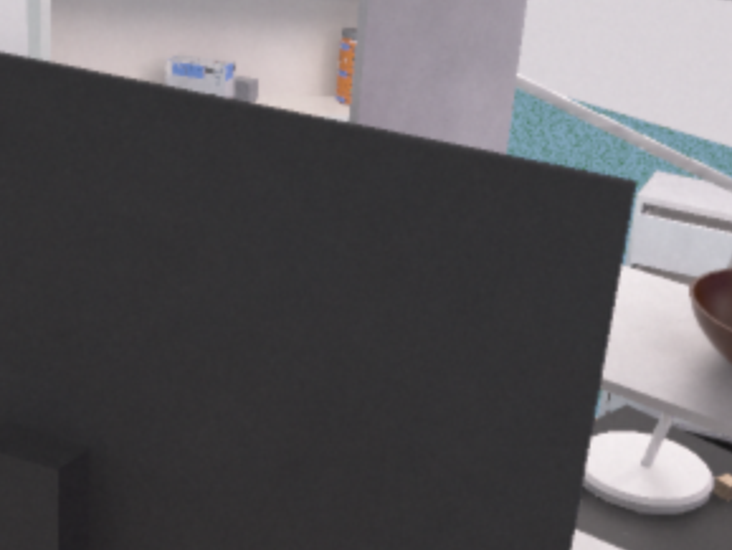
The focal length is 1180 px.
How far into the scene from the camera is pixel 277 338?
53.1cm

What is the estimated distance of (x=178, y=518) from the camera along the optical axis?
1.916 ft

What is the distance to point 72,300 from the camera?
56.9 cm

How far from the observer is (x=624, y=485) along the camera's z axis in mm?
1113

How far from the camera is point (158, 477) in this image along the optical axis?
0.58 meters
